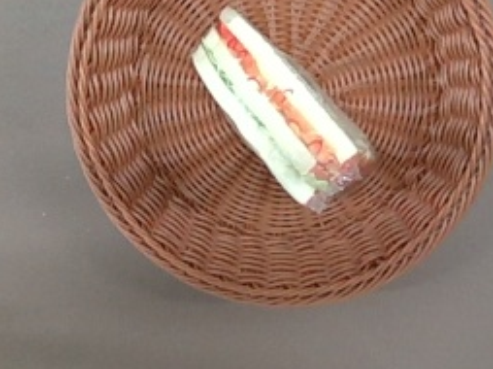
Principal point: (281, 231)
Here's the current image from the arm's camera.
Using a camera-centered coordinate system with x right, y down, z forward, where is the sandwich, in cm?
(0.0, -7.5, 46.4)
